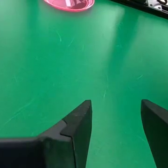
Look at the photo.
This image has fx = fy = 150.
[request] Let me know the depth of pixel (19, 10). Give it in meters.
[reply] It's about 0.374 m away.
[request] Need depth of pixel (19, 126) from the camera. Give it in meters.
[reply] The depth is 0.222 m.
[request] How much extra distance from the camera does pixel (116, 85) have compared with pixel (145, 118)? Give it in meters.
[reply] About 0.197 m.
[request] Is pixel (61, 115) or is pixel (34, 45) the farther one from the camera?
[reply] I think pixel (34, 45).
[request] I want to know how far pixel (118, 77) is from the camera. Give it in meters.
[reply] I'd estimate 0.300 m.
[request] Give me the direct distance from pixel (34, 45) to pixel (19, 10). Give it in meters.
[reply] Approximately 0.127 m.
